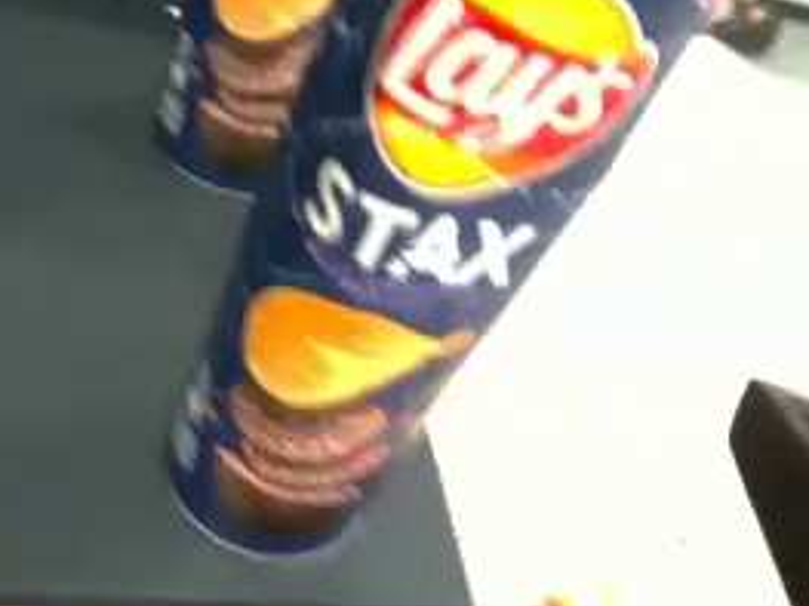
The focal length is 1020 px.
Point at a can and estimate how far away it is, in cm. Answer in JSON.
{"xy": [524, 4], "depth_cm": 16.3}
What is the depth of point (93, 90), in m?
0.414
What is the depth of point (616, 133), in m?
0.183
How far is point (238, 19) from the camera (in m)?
0.342
